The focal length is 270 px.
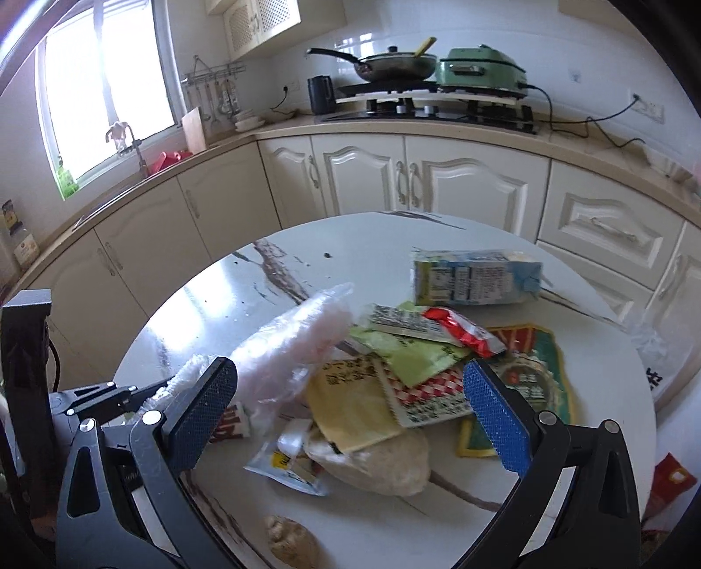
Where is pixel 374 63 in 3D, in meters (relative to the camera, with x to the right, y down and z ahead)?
(0.094, -0.757, 0.714)

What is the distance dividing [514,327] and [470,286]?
0.058m

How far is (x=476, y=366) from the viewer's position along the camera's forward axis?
9.9 cm

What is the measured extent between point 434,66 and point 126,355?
3.827 ft

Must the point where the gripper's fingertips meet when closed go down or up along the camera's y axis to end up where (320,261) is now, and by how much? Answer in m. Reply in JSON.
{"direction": "up", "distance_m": 0.061}

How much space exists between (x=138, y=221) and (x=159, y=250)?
17.3 centimetres

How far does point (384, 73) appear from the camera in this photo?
0.738 meters

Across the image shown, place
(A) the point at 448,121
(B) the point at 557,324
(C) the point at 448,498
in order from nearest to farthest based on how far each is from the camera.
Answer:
(C) the point at 448,498 < (B) the point at 557,324 < (A) the point at 448,121

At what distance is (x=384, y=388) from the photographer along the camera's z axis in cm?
16.9

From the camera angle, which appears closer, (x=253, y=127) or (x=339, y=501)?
(x=339, y=501)

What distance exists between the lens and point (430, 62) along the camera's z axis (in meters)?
0.701

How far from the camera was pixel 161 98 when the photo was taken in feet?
3.766

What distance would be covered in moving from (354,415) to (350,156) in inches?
34.68

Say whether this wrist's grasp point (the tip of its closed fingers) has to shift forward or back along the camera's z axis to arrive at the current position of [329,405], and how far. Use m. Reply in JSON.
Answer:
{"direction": "forward", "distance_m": 0.026}

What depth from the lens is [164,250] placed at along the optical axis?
1020mm

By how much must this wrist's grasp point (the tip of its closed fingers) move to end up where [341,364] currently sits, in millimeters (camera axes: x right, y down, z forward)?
(-5, 22, 53)

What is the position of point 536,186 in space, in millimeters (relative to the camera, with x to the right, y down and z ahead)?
(457, -230, 511)

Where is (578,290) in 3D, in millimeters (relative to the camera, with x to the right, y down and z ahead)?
(263, 11, 226)

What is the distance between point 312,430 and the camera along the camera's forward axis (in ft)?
0.481

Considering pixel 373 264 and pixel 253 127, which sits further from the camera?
pixel 253 127

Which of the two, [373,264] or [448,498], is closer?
[448,498]

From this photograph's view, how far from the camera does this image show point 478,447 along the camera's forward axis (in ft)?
0.463

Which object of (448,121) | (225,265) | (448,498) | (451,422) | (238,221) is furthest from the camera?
(238,221)

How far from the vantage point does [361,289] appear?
0.285m

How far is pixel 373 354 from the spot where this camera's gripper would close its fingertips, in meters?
0.067

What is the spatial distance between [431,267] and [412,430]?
5.08 inches
